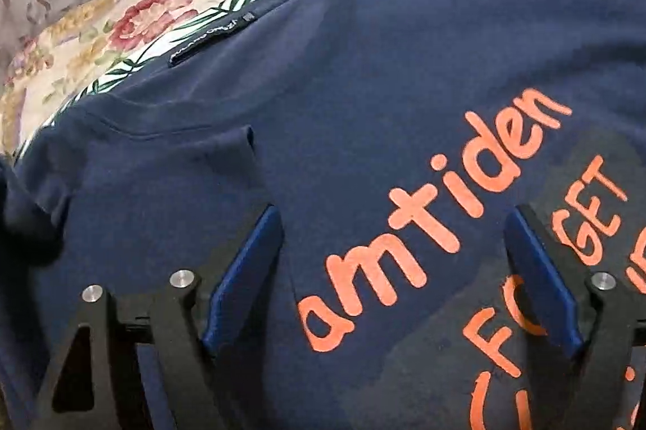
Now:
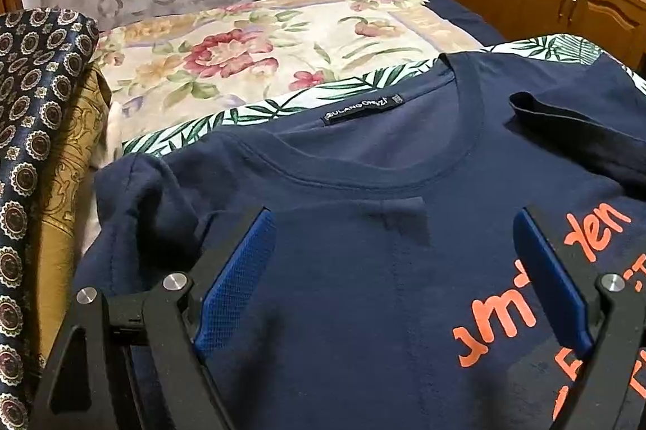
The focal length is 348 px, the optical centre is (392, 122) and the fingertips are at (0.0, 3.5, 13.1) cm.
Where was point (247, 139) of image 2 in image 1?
[90, 107]
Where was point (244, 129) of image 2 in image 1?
[92, 98]
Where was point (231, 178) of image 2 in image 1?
[81, 153]
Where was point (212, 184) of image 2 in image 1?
[64, 165]
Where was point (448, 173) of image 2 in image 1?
[299, 87]
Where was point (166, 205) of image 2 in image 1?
[10, 197]
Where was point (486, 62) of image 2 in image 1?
out of view
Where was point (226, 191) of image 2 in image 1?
[78, 169]
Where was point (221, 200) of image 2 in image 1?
[75, 179]
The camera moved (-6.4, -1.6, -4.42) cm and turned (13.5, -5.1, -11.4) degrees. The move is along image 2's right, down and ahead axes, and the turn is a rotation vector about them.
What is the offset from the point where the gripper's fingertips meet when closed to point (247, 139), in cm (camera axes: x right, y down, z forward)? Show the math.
Same point in image 1: (90, 107)
Lens distortion: too large to triangulate
Depth ≈ 19.7 cm
Right of the camera ≈ -8.7 cm
Down from the camera ≈ 1.0 cm
Offset = (right, down, depth) - fingertips = (-8.7, 1.0, 19.7) - (0.0, 3.5, 13.1) = (-8.7, -2.5, 6.6) cm
Would closing now pinch that exact spot? no
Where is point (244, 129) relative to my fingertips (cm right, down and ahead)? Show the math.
Same point in image 1: (92, 98)
Lens distortion: too large to triangulate
Depth ≈ 20.2 cm
Right of the camera ≈ -9.1 cm
Down from the camera ≈ 0.5 cm
Offset = (right, down, depth) - fingertips = (-9.1, 0.5, 20.2) - (0.0, 3.5, 13.1) = (-9.1, -3.0, 7.1) cm
Would closing now pinch that exact spot? no
